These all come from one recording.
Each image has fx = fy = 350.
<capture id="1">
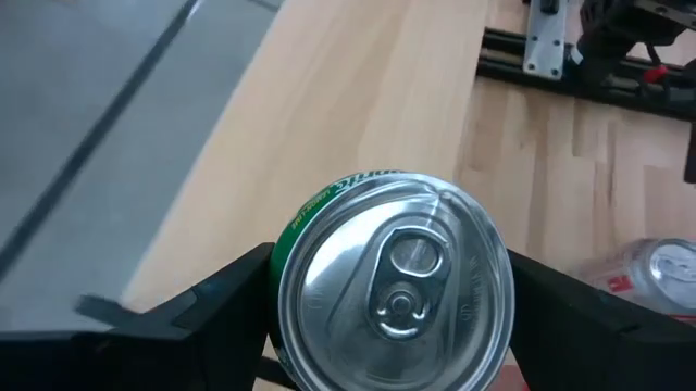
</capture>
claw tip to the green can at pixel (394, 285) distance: 0.033m
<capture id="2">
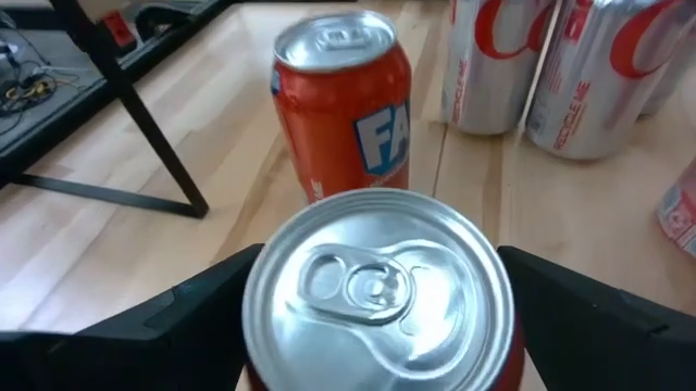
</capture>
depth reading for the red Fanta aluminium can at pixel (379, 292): 0.072m
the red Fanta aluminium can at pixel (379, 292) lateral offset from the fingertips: 0.004m left
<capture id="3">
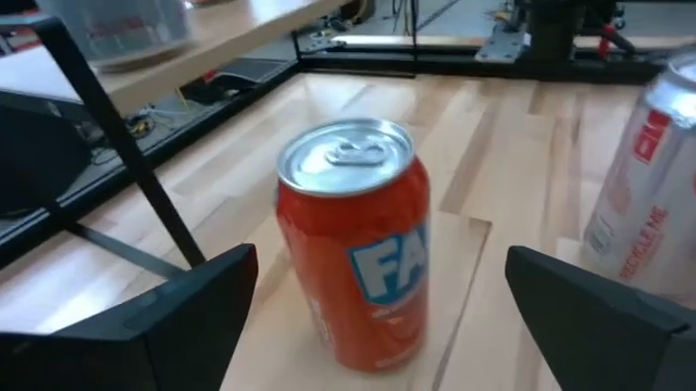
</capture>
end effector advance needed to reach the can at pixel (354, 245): 0.015m
